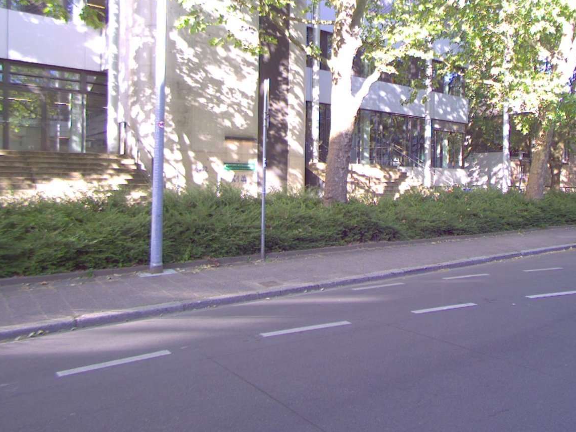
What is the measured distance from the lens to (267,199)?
11461mm

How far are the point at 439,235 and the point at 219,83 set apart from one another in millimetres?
9431

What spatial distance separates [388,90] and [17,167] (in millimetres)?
20481

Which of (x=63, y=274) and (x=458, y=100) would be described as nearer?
(x=63, y=274)

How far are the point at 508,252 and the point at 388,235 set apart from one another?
268 centimetres

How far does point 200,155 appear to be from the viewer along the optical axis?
17.3 meters

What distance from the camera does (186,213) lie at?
9329 mm

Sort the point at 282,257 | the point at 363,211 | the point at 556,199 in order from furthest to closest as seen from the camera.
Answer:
the point at 556,199 → the point at 363,211 → the point at 282,257

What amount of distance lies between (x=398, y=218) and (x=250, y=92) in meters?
8.45

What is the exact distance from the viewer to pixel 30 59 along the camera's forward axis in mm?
18671

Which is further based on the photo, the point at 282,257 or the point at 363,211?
the point at 363,211

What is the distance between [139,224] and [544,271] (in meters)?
7.16

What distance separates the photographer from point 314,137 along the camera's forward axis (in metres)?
21.2

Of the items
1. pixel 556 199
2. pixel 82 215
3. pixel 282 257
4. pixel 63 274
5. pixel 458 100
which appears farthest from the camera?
pixel 458 100

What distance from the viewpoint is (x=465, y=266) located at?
9.50 meters

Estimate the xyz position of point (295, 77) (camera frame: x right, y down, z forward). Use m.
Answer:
(0.31, -5.22, 19.32)

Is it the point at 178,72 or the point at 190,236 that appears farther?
the point at 178,72

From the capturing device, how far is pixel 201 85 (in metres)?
17.1

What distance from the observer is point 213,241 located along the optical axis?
9229mm

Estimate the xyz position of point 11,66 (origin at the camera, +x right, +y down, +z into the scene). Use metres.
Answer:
(-11.94, -6.27, 22.67)

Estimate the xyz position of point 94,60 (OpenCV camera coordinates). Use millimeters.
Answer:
(-7452, -5805, 19842)

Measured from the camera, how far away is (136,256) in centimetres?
836

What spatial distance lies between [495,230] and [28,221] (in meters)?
11.5
